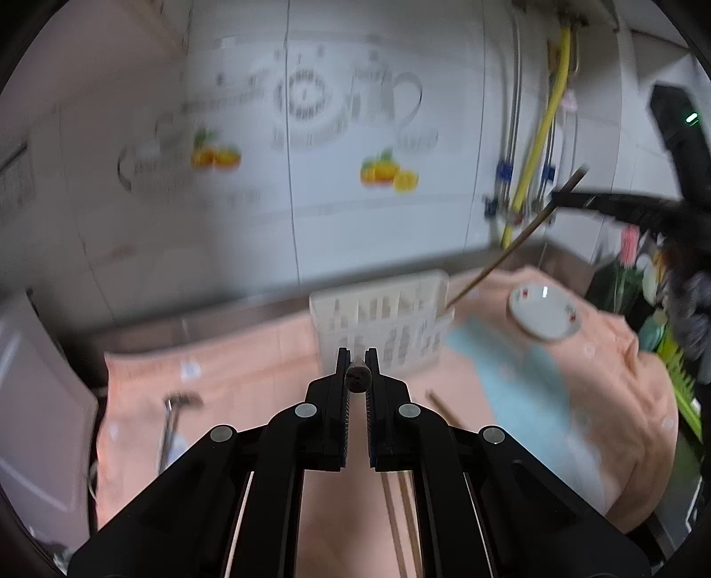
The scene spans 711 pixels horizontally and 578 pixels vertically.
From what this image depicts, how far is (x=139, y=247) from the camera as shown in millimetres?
285

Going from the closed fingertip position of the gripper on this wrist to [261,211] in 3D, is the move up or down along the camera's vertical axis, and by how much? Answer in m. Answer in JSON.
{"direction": "up", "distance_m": 0.136}

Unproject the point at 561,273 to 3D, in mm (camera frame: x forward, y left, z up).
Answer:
(588, -545, 38)

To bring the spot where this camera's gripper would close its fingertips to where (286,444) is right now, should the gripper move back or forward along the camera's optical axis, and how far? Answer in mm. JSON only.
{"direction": "back", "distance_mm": 70}

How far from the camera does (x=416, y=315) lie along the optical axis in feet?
1.06

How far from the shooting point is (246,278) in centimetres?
38.2

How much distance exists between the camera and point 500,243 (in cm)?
55.8

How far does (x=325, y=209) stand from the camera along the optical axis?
0.38 meters

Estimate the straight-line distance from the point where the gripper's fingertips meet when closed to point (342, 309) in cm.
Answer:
23.1

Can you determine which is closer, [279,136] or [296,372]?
[279,136]

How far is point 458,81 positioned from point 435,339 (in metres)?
0.41

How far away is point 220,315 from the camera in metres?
0.36

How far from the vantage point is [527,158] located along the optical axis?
17.81 inches

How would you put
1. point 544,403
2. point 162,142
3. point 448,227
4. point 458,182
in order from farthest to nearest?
point 448,227, point 458,182, point 544,403, point 162,142

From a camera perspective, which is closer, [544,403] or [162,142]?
[162,142]

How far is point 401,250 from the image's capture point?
0.47 meters

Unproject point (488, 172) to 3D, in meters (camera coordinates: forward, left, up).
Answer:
(0.444, -0.247, 0.218)

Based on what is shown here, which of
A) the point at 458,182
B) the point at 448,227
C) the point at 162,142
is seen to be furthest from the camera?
the point at 448,227

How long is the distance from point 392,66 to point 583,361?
0.62m

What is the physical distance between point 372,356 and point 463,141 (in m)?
0.43

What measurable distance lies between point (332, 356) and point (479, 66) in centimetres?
52.0

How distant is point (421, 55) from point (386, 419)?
44.2cm

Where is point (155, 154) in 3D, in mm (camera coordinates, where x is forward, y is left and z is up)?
(237, 248, 163)

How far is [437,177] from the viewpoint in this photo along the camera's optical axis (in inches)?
16.26

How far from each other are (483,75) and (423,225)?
1.003 feet

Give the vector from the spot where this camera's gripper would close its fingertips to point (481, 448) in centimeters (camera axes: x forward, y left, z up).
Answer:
(-7.2, -3.3, -0.8)

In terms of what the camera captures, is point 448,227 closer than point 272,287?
No
